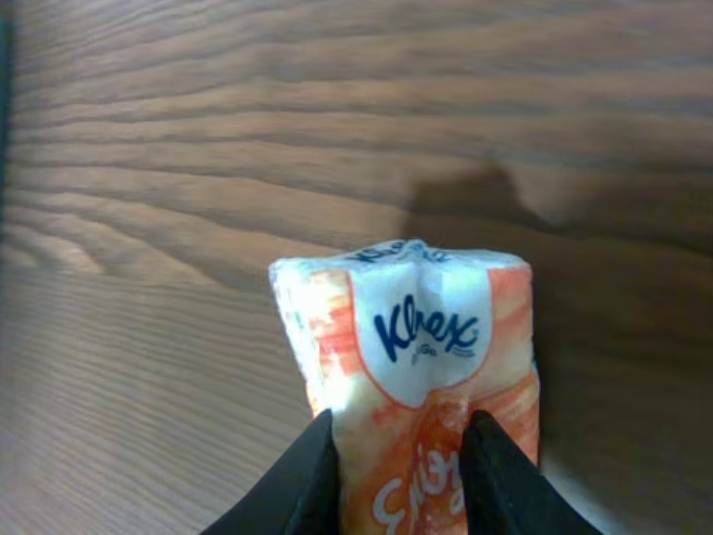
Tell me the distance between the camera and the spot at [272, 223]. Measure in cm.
15.2

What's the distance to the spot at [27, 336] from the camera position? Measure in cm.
24.7

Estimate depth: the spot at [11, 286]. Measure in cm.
25.8

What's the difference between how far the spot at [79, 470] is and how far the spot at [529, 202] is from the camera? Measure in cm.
11.3

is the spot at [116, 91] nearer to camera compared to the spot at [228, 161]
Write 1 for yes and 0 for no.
0

